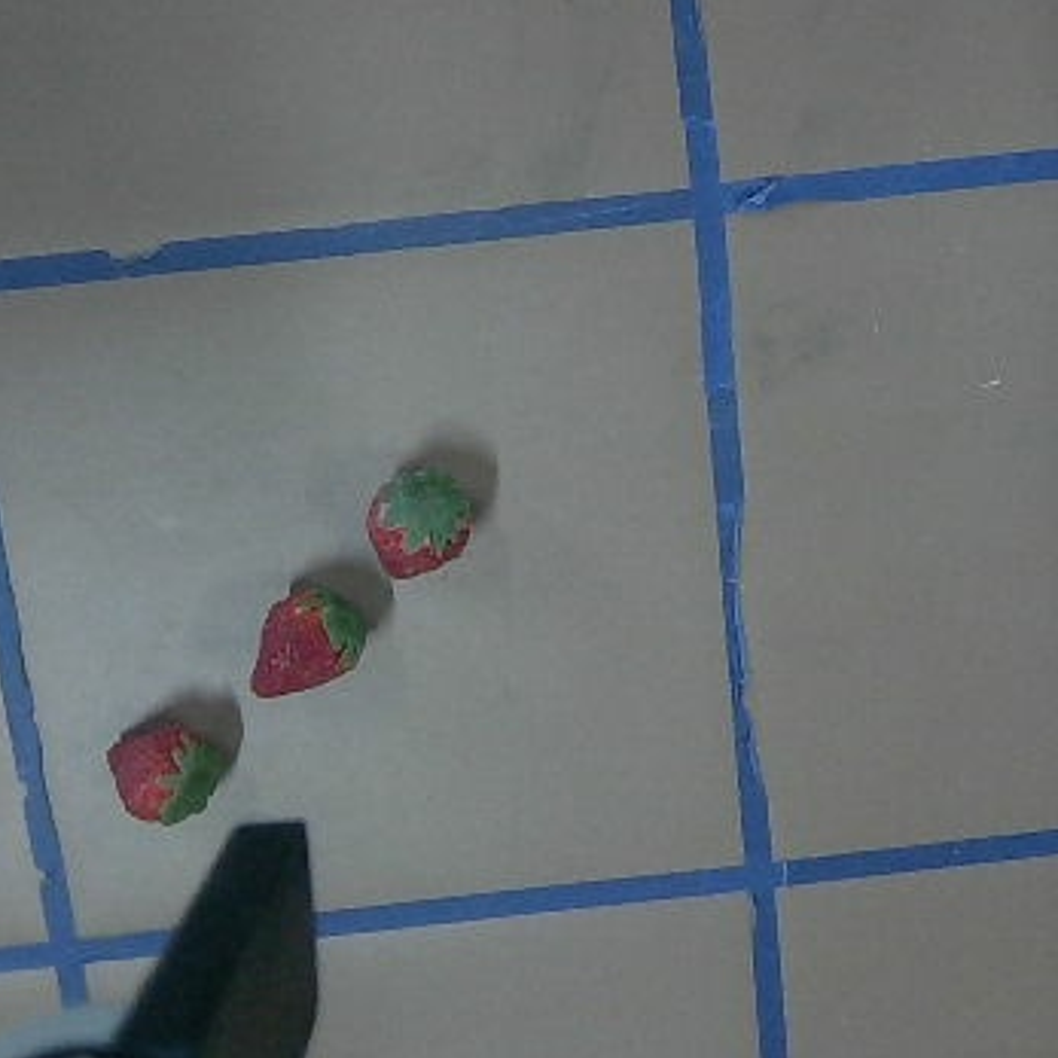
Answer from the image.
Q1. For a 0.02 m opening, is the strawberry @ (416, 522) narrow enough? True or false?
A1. false

